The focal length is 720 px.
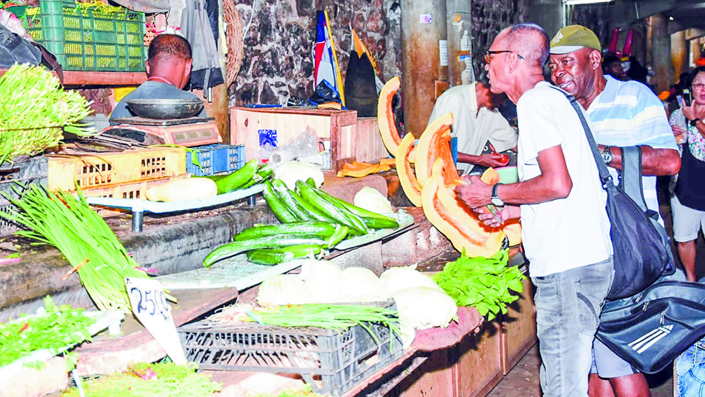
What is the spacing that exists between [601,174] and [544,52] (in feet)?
2.05

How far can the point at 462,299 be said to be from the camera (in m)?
3.34

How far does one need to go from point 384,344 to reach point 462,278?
0.92 metres

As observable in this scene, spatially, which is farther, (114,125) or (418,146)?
(418,146)

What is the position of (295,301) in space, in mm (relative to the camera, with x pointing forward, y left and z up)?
(2871, 226, -407)

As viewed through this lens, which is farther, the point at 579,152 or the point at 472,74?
the point at 472,74

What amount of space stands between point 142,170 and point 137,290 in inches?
49.0

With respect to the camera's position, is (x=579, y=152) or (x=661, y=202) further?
(x=661, y=202)

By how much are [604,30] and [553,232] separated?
19.1m

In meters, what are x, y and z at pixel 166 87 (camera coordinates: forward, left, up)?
(5.10, 1.31, 0.78)

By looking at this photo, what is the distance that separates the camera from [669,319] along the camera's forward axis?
377 cm

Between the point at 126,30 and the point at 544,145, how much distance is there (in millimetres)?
3412

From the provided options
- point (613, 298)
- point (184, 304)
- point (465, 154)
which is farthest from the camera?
point (465, 154)

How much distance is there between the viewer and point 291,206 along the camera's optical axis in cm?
372

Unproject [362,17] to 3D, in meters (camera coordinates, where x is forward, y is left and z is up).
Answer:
(9.44, -0.13, 2.35)

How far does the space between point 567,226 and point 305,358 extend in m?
1.47

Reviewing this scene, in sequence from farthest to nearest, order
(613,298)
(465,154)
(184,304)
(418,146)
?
(465,154)
(418,146)
(613,298)
(184,304)

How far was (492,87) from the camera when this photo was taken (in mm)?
3492

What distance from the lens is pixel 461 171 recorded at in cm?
591

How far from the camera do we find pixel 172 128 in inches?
150

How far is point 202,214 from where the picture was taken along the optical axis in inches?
140

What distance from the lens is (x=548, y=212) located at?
10.8 ft

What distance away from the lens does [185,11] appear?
597 cm
